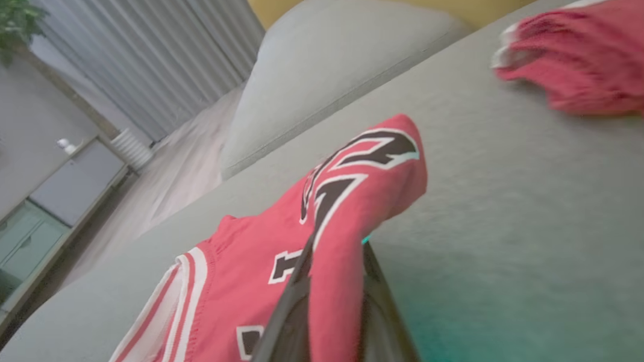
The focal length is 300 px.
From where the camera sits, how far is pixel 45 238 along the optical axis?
1.878m

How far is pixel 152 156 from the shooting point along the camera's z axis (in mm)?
3280

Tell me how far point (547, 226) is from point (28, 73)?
387.5cm

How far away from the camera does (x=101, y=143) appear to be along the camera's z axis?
270.5 centimetres

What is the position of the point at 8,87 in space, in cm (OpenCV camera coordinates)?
(-256.1, -77.3, 249.5)

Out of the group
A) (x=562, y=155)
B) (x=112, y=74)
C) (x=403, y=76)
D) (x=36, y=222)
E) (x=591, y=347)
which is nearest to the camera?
(x=591, y=347)

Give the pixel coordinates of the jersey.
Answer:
(261, 276)

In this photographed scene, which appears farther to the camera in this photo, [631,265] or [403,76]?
[403,76]

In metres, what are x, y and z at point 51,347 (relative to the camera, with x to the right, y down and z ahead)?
(-0.319, 0.194, 0.328)

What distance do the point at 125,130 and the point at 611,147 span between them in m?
3.660

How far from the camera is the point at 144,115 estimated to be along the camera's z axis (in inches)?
145.11

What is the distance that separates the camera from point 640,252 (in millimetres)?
106

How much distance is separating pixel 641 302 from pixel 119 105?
438.5 centimetres

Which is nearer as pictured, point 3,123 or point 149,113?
point 3,123

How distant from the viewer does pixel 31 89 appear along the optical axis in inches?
105.08

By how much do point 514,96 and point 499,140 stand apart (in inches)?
1.86

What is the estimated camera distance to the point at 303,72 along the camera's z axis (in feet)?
2.154

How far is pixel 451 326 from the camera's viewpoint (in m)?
0.122
